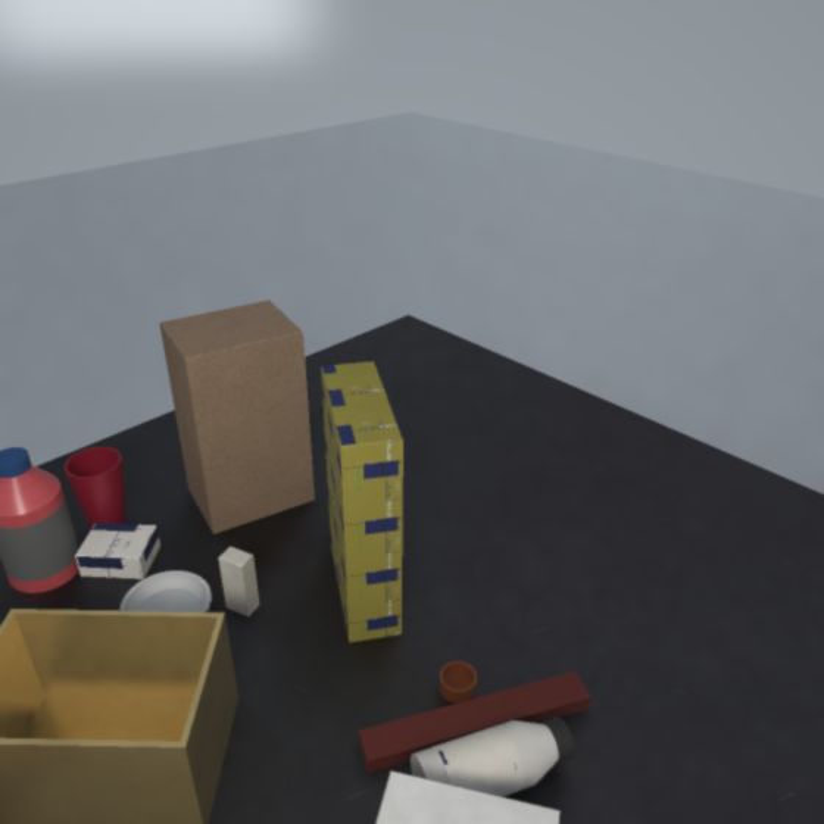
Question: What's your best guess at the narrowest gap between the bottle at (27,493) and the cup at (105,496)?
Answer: About 0.7 inches.

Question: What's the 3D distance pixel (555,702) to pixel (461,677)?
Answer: About 3.1 inches.

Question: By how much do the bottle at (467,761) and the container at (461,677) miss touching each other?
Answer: About 1.8 inches.

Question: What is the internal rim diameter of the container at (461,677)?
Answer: About 1.0 inches.

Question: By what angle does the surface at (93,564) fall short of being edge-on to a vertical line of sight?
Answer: About 1°.

